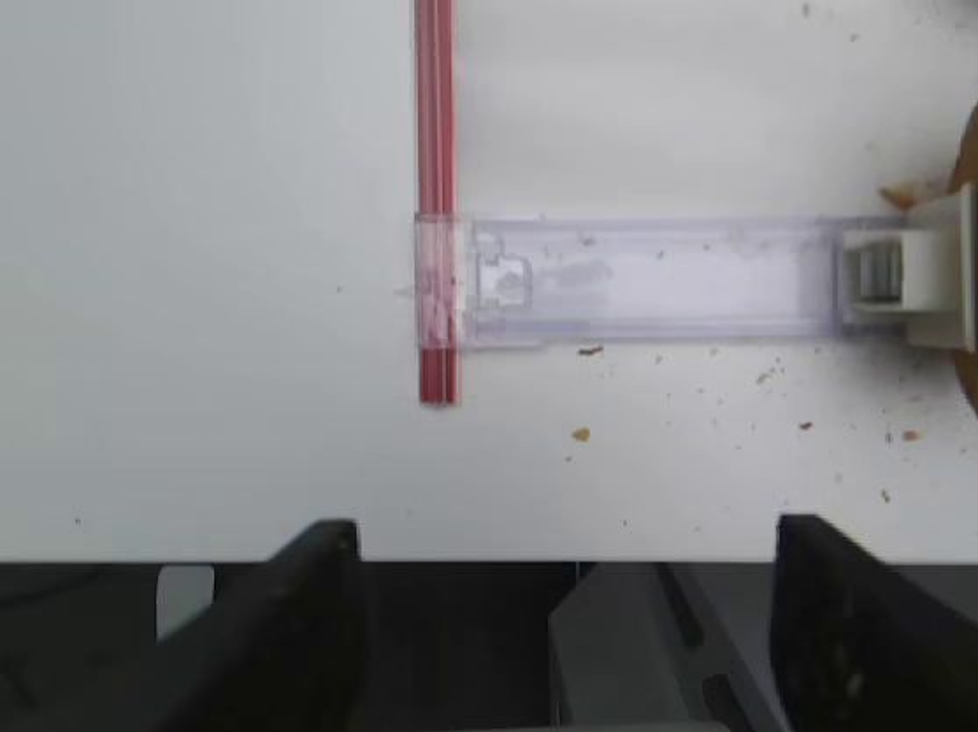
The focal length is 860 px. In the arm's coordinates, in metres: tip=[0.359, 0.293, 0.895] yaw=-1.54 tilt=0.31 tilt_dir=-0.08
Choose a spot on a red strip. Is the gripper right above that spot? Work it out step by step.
Red strip: pixel (443, 127)
Spot straight below the gripper: (547, 446)
Error right in the image ~ -0.029 m
Error up in the image ~ 0.093 m
Image right, in the arm's axes = (cos(yaw), sin(yaw)) = (cos(-1.54), sin(-1.54)) = (0.031, -1.000)
Image up, in the arm's axes = (-sin(yaw), cos(yaw)) = (1.000, 0.031)
Move = error right * image right + error up * image up = -0.029 * (0.031, -1.000) + 0.093 * (1.000, 0.031) = (0.092, 0.032) m
New position = tip + move = (0.359, 0.293) + (0.092, 0.032) = (0.451, 0.325) m
Length of the move = sqrt(0.092**2 + 0.032**2) = 0.097 m
Lined up (within 0.02 m)? 0.097 >= 0.02, so no
